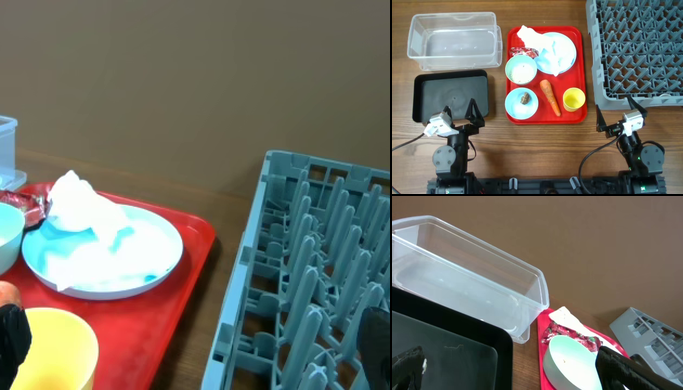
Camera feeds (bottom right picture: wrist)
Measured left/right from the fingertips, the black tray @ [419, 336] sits 14.3 cm to the left.
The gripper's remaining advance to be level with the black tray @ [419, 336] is 14.4 cm.
